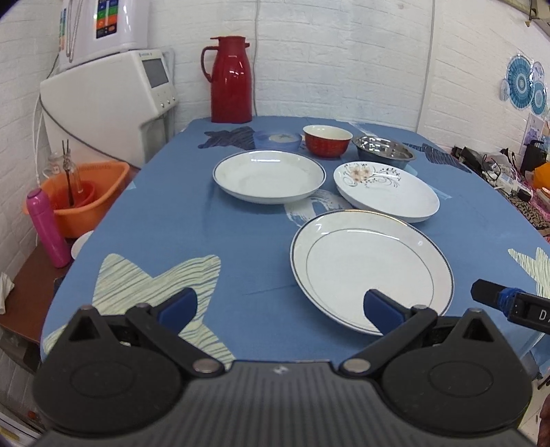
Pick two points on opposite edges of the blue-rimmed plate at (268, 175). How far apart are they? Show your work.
Actual size ≈ 17.2 cm
Edges: (212, 177), (325, 177)
Size in pixels = 325 - 212 = 113 px
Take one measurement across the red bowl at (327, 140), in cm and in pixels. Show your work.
Actual size ≈ 9.3 cm
Edges: (304, 140), (349, 143)
Size in pixels = sqrt((349 - 304)^2 + (143 - 140)^2) = 45 px
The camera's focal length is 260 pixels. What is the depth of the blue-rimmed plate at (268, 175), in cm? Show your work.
Depth = focal length * actual size / size in pixels = 260 * 17.2 / 113 = 39.6 cm
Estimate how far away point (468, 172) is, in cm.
58.6
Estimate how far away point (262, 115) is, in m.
0.861
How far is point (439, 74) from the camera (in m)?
0.767
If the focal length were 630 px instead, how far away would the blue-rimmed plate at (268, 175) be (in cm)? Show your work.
Depth = focal length * actual size / size in pixels = 630 * 17.2 / 113 = 95.9 cm
